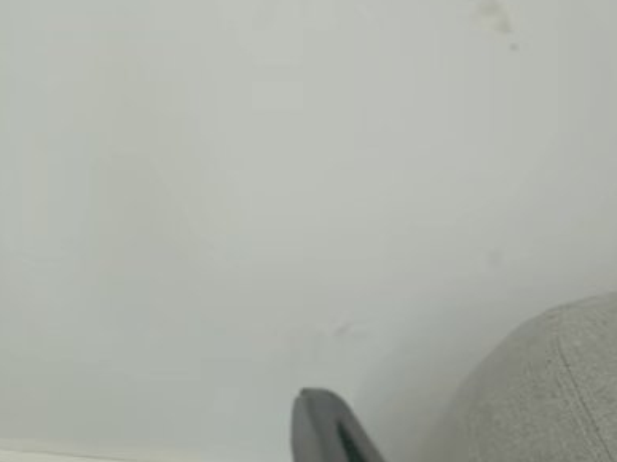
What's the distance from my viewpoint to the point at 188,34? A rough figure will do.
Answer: 47 cm
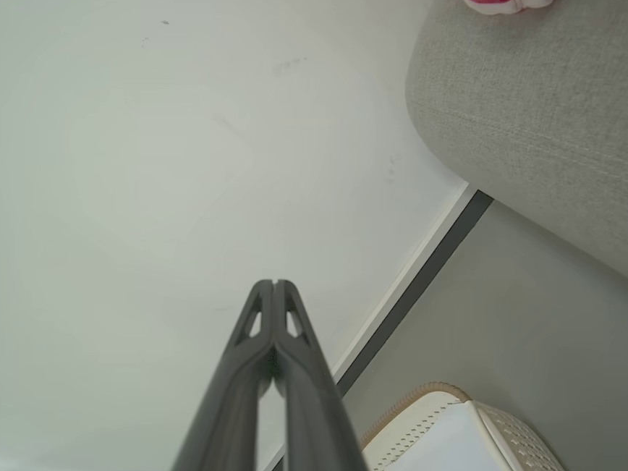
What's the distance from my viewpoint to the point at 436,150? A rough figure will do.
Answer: 41 cm
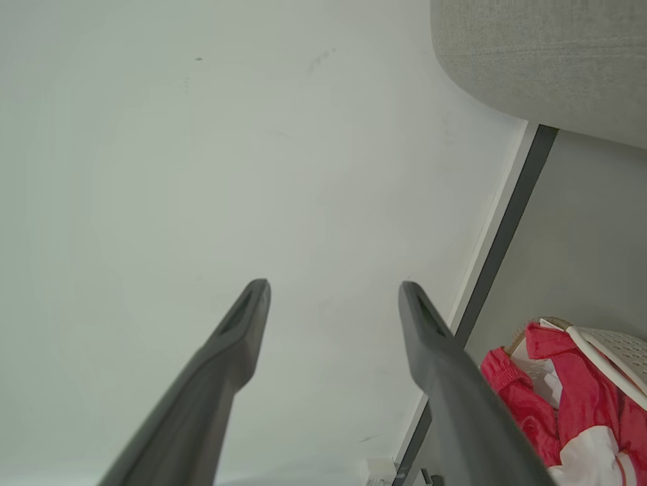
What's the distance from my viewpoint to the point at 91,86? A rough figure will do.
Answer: 48 cm
